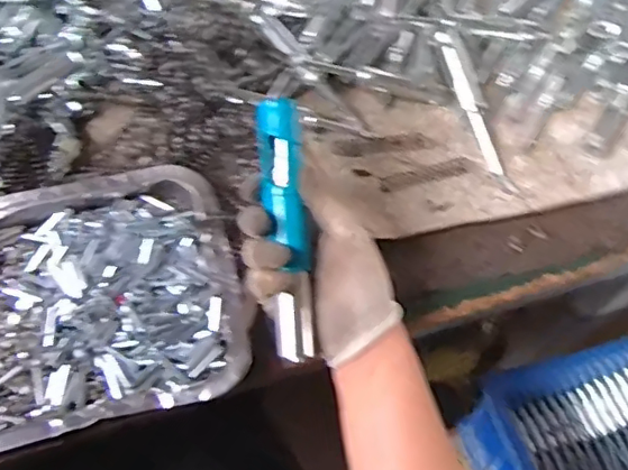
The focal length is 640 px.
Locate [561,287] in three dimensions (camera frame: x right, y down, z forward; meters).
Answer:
(0.194, 0.042, 0.521)

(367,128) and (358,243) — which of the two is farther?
(367,128)

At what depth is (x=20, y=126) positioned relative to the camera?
513 mm

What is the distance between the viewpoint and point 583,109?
581 millimetres

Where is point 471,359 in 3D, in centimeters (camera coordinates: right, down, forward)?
(21.8, 17.4, 90.6)

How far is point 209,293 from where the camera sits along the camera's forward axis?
461mm

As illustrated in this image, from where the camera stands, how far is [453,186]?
0.539 metres

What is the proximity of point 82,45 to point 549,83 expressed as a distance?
0.413 metres

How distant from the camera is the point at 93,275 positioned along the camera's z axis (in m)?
0.452

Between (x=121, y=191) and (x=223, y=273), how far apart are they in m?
0.103

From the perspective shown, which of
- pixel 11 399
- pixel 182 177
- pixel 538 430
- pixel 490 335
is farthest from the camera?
pixel 490 335

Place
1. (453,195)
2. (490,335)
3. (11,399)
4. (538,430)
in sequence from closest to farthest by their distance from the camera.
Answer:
(11,399) → (453,195) → (538,430) → (490,335)

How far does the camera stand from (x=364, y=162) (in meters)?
0.549

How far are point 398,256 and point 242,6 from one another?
251mm

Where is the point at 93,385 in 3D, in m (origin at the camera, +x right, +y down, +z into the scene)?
(-0.154, 0.105, 0.432)

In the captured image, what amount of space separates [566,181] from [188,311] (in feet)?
1.074

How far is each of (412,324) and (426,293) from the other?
27 millimetres

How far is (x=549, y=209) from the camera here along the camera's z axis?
53.2cm

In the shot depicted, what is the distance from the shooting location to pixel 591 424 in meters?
0.746

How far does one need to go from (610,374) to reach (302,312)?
48.8 centimetres

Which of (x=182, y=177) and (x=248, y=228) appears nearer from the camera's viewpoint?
(x=248, y=228)

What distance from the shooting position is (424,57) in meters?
0.583
